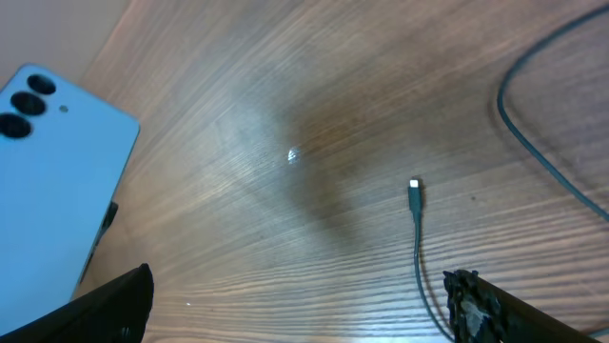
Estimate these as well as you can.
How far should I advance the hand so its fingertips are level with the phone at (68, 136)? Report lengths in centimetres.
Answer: 9.6cm more.
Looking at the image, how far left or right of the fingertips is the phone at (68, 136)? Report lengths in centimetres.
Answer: 13.5cm to the left, roughly.
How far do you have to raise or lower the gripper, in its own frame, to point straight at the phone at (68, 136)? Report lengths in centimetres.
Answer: That's 1.6cm up, gripper frame.
